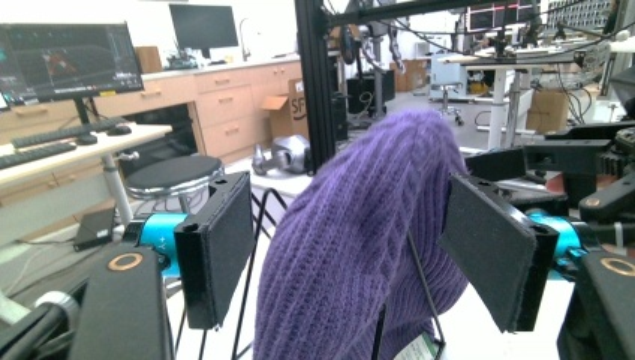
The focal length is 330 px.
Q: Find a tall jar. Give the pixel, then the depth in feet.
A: no tall jar in view
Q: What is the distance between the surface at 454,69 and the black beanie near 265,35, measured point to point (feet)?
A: not in this picture
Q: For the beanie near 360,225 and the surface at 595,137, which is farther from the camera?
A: the surface at 595,137
